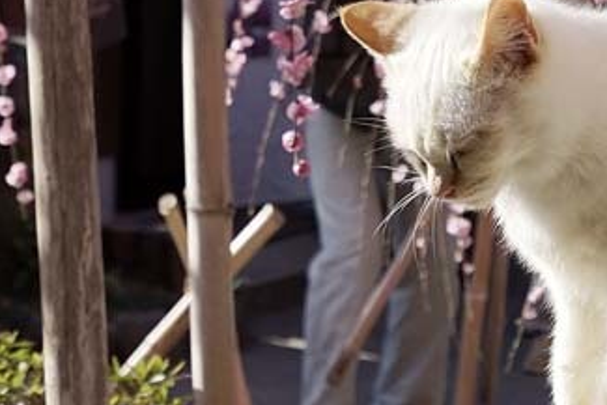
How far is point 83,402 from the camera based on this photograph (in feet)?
9.69

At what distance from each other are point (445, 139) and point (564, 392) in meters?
0.39

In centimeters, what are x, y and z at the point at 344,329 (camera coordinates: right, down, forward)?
(11, 35, 527)

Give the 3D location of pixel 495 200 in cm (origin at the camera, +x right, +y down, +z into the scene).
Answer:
(23, 0, 231)

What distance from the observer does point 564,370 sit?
93.5 inches

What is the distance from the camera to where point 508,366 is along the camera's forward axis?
6.29m

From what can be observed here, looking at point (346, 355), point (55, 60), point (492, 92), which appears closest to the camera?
point (492, 92)

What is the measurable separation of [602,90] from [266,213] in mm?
1679

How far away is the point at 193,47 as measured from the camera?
3.06 metres

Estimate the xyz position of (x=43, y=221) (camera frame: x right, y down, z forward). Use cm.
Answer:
(-39, 3, 292)

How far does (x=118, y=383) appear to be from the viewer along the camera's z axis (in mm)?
3471

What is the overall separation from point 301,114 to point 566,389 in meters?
0.91

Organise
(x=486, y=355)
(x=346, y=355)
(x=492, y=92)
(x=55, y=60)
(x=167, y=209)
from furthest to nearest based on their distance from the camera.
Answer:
(x=486, y=355) > (x=346, y=355) > (x=167, y=209) > (x=55, y=60) > (x=492, y=92)

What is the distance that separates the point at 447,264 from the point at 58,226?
2282mm

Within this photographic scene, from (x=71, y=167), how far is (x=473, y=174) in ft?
2.88

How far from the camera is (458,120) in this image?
217cm

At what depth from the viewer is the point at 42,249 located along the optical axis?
9.61 ft

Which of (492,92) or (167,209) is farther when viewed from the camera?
(167,209)

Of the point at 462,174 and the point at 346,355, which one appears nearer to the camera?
the point at 462,174

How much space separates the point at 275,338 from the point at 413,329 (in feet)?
6.79

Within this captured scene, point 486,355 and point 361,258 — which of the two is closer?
point 361,258

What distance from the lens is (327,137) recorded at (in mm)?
5154

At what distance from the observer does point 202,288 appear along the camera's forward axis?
10.3 ft
